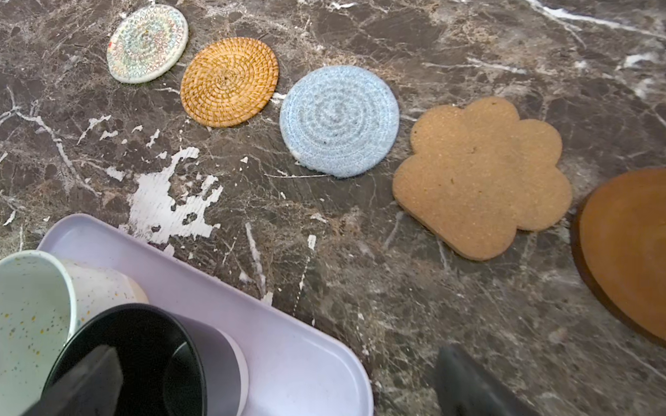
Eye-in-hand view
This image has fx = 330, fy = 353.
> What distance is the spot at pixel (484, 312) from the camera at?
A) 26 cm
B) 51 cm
A
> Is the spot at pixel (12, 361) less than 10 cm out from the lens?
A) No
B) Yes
A
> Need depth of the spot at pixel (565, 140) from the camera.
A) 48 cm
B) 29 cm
B
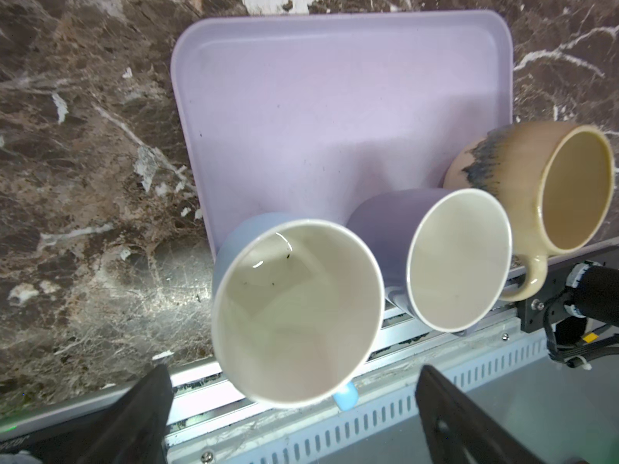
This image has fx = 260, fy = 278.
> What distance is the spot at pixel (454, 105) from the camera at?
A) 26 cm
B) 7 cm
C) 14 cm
A
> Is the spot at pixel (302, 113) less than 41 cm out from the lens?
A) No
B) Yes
B
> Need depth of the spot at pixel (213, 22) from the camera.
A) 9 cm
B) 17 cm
B
